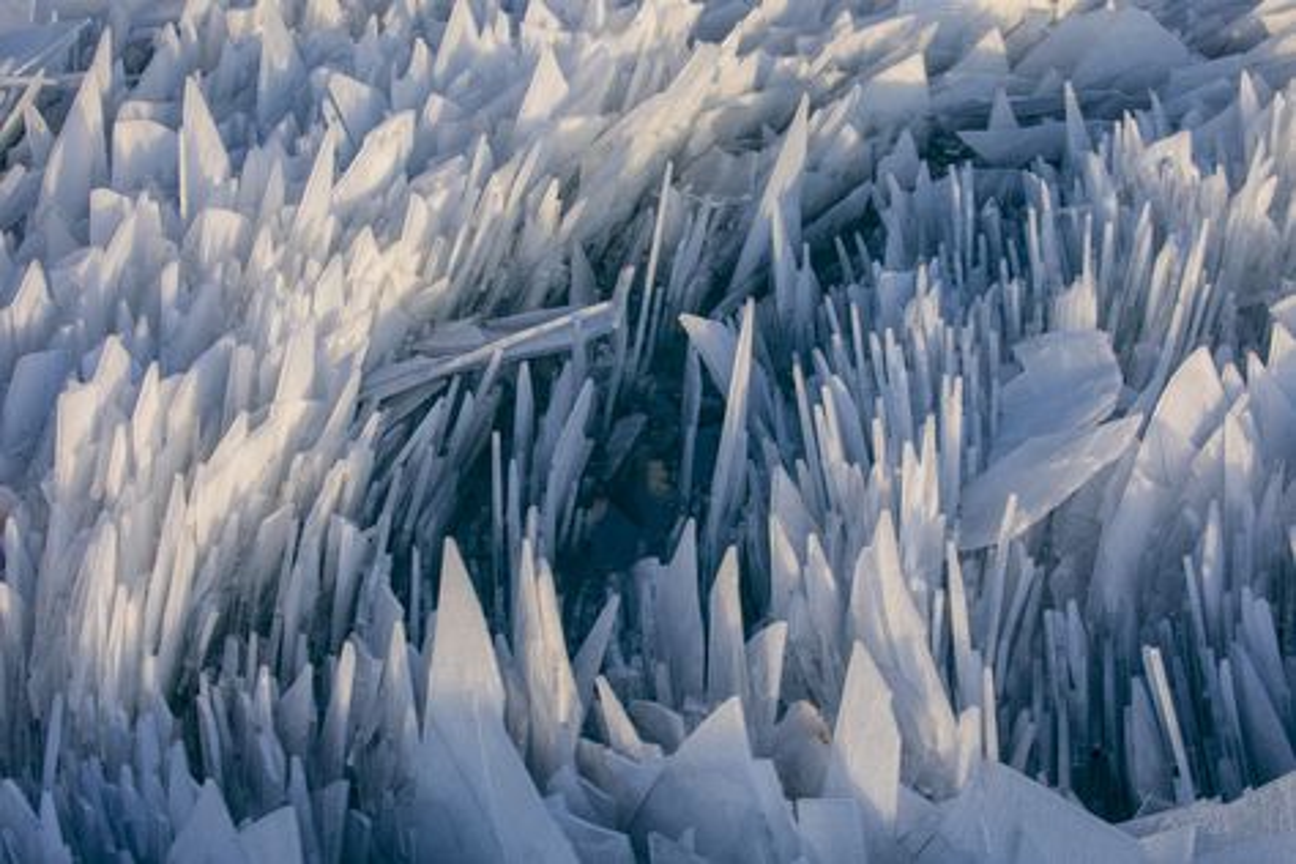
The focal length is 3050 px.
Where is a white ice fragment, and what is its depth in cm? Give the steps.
Location: (868, 750)
Edges: (857, 643), (876, 851)
Size in the image = sqrt((876 - 857)**2 + (851 - 643)**2) = 209 px
Physical size ~ 26.8 cm
Distance from the camera = focal length * physical size / size in the image = 3050 * 26.8 / 209 = 391.1 cm
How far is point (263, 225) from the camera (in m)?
4.997
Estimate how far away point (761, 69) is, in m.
5.820
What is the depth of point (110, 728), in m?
4.135
